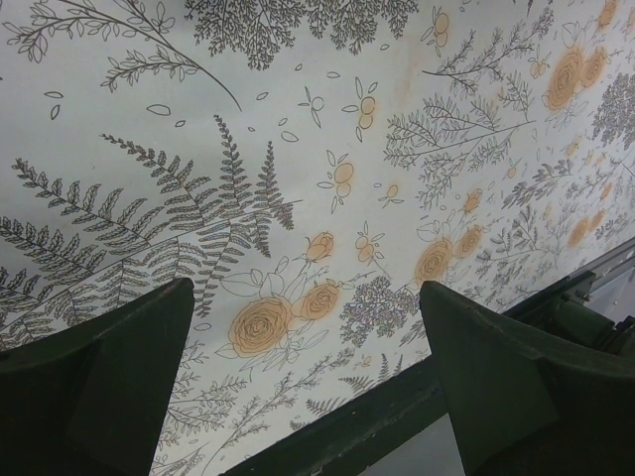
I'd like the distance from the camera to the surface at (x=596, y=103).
around 33.9 centimetres
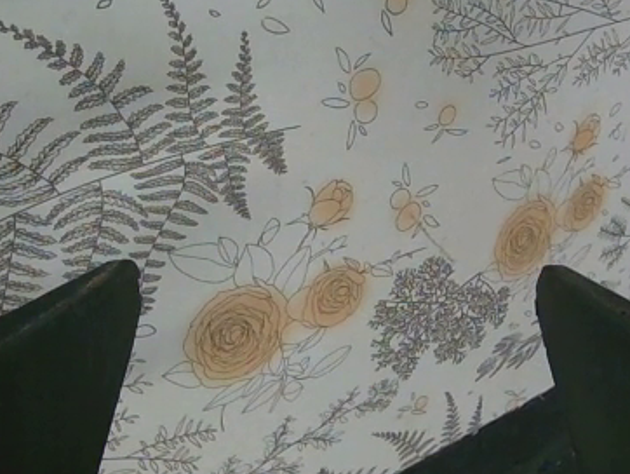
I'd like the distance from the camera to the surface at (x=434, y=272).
around 29.1 centimetres
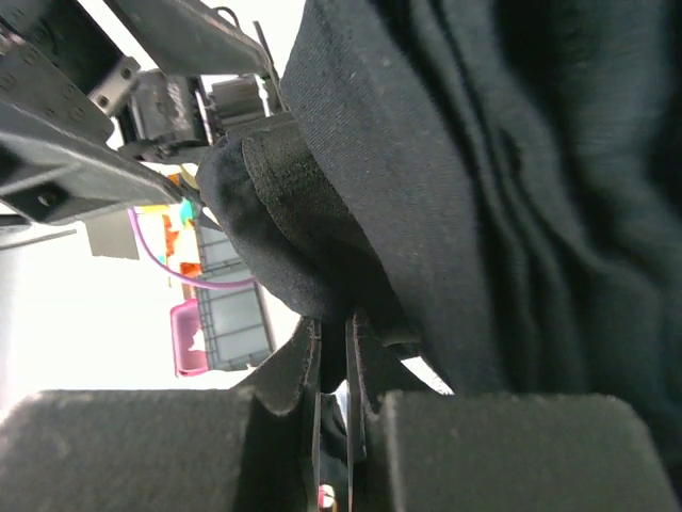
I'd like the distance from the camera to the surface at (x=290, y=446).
around 5.1 centimetres
